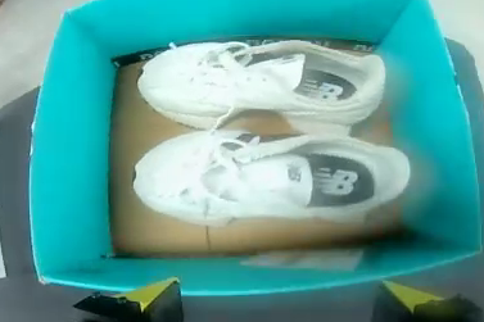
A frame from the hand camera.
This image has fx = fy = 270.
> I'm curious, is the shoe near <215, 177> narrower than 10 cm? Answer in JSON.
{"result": true}
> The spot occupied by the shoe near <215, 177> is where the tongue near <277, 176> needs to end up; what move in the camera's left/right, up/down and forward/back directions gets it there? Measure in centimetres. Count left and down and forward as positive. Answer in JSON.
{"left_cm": 5.9, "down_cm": 0.1, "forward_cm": 0.1}
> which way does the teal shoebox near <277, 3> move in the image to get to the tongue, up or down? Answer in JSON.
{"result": "down"}
